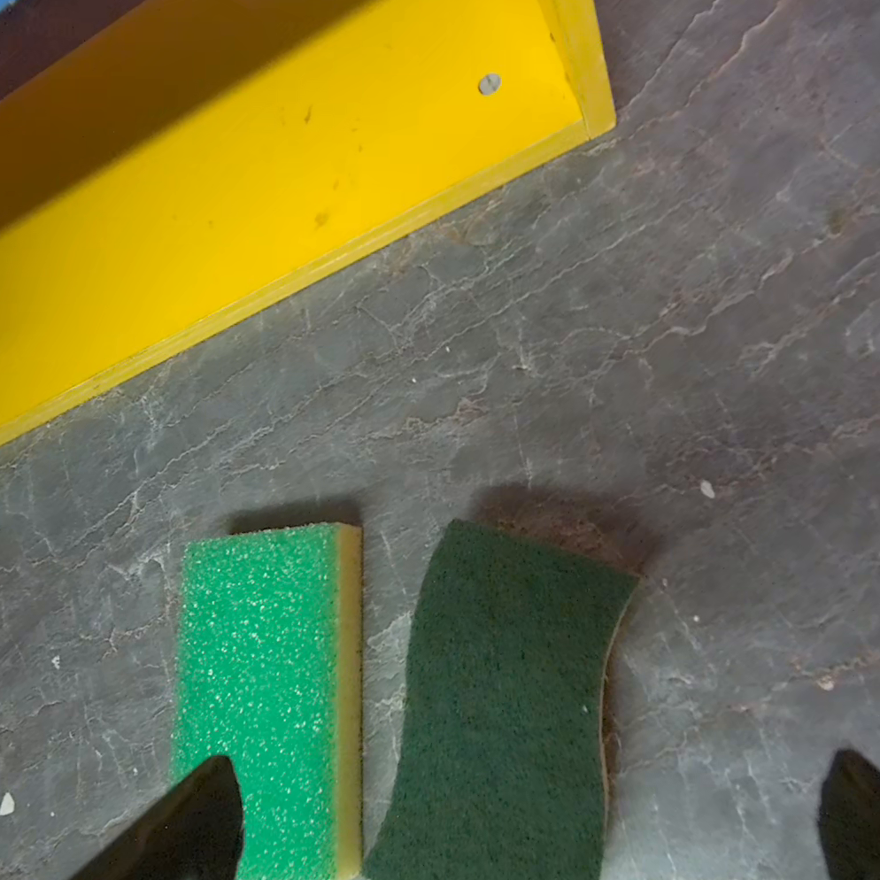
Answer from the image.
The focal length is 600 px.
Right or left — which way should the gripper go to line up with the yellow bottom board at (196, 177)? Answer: Left
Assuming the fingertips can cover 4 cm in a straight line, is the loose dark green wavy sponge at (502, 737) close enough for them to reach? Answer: No
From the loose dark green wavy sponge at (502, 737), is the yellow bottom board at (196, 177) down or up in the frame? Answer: Up
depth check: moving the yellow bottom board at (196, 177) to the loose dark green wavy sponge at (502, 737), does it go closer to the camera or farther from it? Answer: Closer
